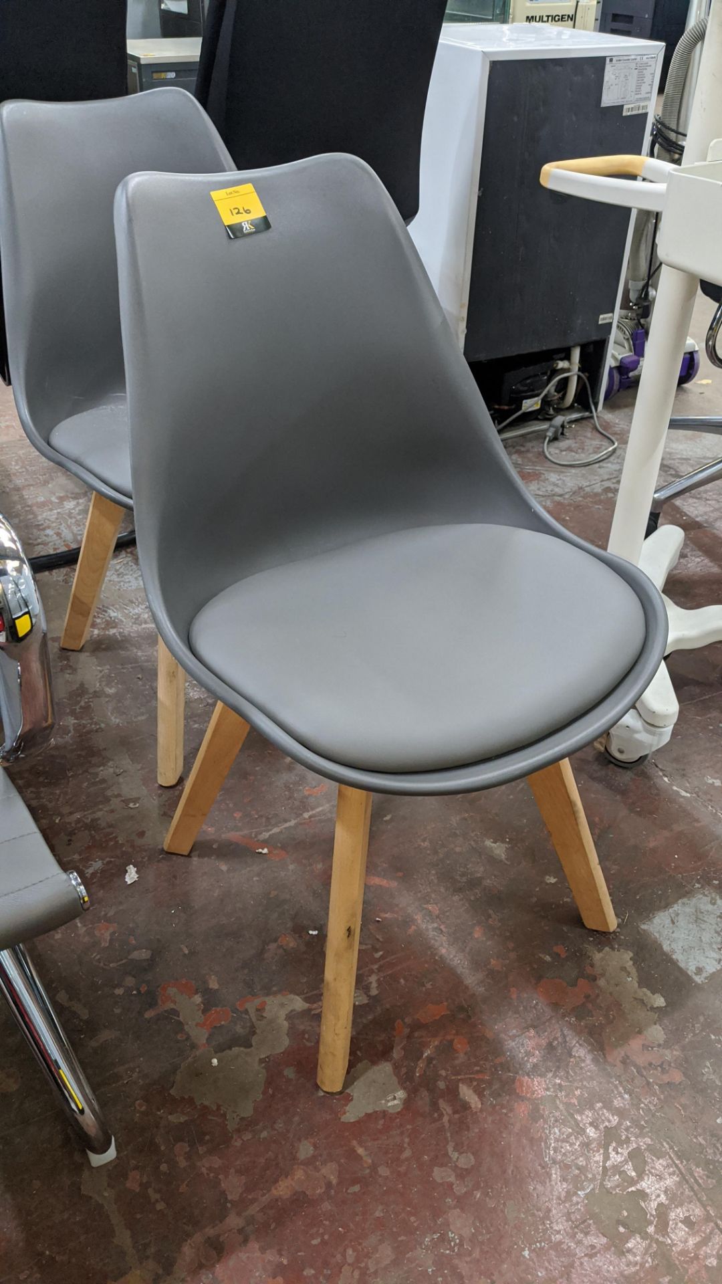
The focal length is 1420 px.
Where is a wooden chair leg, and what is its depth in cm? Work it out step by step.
Position in the image: (342, 933)
Endpoints: (329, 1091), (355, 790)
Apparent size = √((355 - 329)² + (1091 - 790)²) = 302 px
Actual size ≈ 26.1 cm
Depth = focal length × actual size / apparent size = 1420 × 26.1 / 302 = 122.7 cm
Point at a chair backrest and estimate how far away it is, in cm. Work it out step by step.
Position in the image: (289, 379)
Endpoints: (231, 175), (382, 626)
Apparent size = √((382 - 231)² + (626 - 175)²) = 476 px
Actual size ≈ 44.3 cm
Depth = focal length × actual size / apparent size = 1420 × 44.3 / 476 = 132.2 cm
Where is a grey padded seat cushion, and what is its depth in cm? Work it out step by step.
Position in the image: (424, 643)
Endpoints: (200, 659), (644, 628)
Apparent size = √((644 - 200)² + (659 - 628)²) = 445 px
Actual size ≈ 37.9 cm
Depth = focal length × actual size / apparent size = 1420 × 37.9 / 445 = 120.9 cm
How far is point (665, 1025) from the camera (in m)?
1.352
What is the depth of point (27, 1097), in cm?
129.5
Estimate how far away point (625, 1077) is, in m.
1.309
